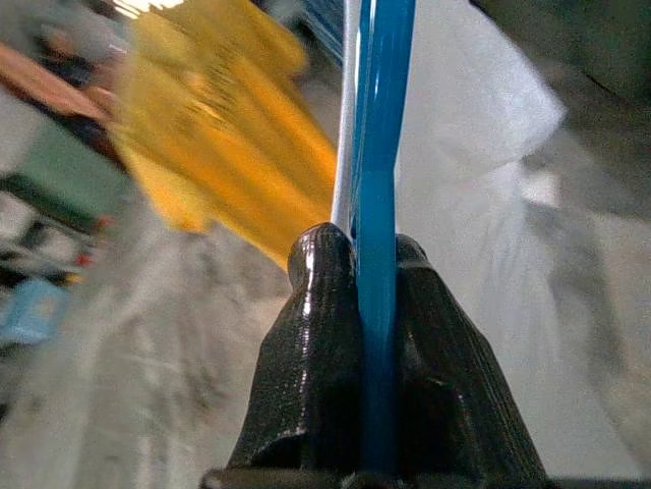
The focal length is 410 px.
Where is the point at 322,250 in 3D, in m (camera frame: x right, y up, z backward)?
(-0.001, -0.002, -0.078)

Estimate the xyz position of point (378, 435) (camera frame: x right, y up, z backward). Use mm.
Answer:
(8, -29, -62)

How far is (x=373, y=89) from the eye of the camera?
72 millimetres

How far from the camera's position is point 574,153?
95.9 centimetres

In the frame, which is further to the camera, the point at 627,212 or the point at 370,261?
the point at 627,212

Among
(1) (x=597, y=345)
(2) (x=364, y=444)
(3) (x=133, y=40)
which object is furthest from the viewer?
(1) (x=597, y=345)

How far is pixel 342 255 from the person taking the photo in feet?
0.254

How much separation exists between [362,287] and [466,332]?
18mm

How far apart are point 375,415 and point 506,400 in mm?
19

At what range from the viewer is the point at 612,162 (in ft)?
2.964

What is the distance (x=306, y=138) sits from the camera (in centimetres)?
85.7

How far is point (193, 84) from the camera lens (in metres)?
0.680

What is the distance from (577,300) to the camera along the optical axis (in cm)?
82.2

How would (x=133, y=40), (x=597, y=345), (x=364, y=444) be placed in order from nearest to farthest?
(x=364, y=444) < (x=133, y=40) < (x=597, y=345)

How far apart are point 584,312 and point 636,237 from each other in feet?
0.606

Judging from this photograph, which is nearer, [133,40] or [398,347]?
[398,347]

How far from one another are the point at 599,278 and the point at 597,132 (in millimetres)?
363

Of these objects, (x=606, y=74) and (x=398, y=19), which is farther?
(x=606, y=74)

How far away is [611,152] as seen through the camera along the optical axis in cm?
91.5

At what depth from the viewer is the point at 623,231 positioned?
836 millimetres

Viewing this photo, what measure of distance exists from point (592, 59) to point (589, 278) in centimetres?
48.1

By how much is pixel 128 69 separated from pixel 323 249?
0.659 m

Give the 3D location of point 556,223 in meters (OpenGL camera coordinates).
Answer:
(0.505, 0.038, -0.901)
